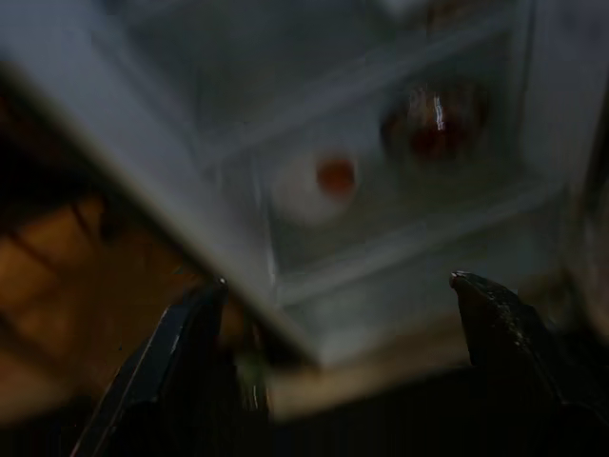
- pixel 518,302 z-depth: 8.6 centimetres.
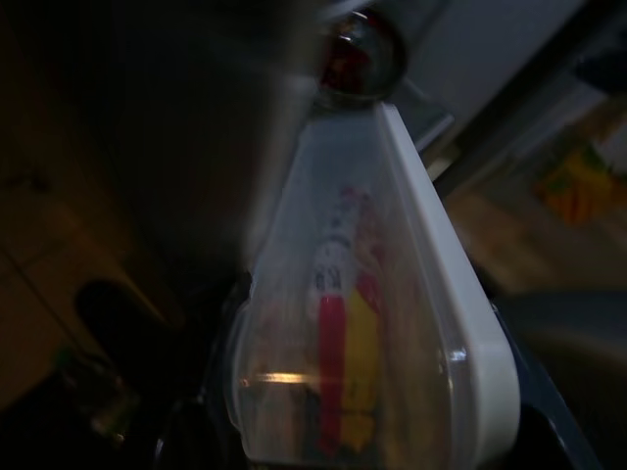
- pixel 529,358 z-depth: 6.5 centimetres.
